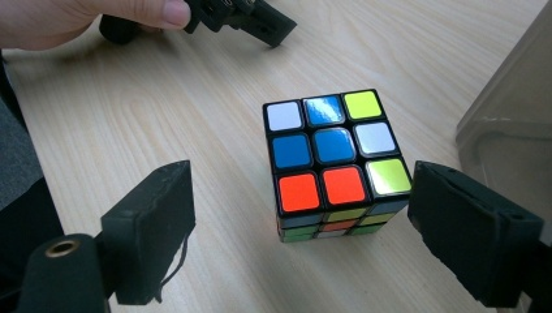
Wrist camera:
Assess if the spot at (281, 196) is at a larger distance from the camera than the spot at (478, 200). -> Yes.
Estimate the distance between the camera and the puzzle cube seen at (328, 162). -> The puzzle cube seen at (328, 162) is at a depth of 11.9cm.
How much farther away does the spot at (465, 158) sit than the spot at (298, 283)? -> The range offset of the spot at (465, 158) beyond the spot at (298, 283) is 2.6cm.
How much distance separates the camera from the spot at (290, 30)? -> The spot at (290, 30) is at a depth of 22.2cm.
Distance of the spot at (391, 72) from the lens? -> The spot at (391, 72) lies at roughly 21.5cm from the camera.
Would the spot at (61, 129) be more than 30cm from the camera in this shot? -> No.
